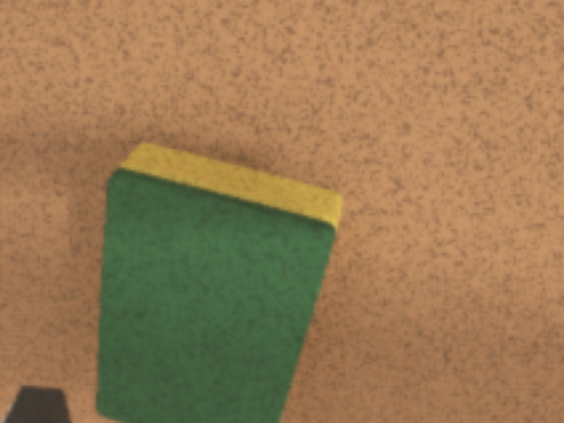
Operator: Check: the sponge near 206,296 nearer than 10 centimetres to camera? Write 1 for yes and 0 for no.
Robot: 0
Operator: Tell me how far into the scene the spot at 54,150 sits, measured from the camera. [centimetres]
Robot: 20.5 centimetres.
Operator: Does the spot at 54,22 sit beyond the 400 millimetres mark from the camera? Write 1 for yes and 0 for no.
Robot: 0
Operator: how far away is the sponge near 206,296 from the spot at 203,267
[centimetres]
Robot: 1.0 centimetres.
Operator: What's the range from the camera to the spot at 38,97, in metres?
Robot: 0.197 metres.
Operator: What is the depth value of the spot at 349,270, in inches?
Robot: 8.2 inches.
